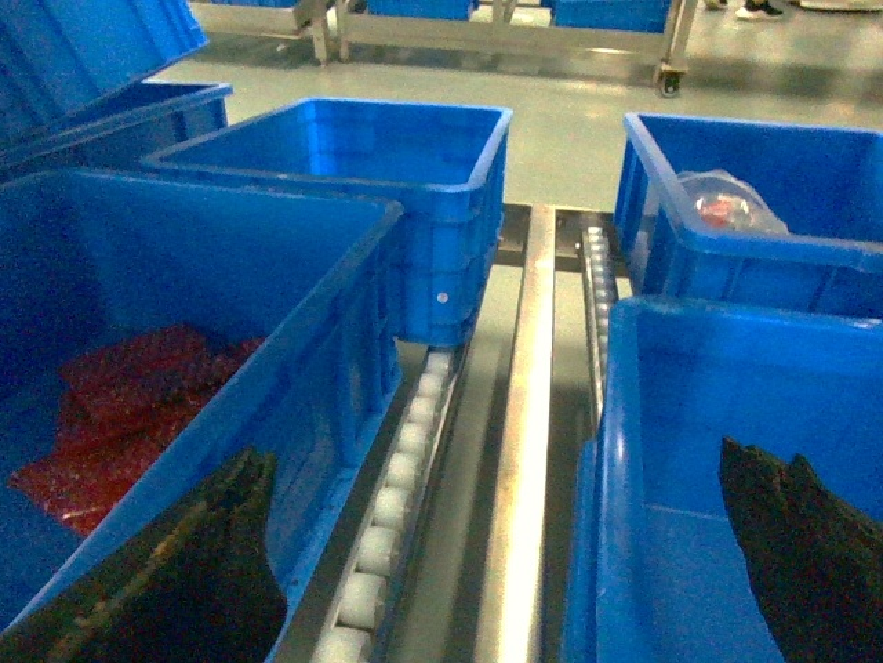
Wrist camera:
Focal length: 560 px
Q1. Please report the distance between the lens and the roller rail at pixel column 414, row 441. Answer in a sentence.
A1. The roller rail at pixel column 414, row 441 lies at roughly 45.8cm from the camera.

Q2. Measure the sideways offset of the roller rail at pixel column 414, row 441 from the jaws. Answer in a sentence.
A2. Lining my fingers up with the roller rail at pixel column 414, row 441 takes a sideways move of 4.0cm left.

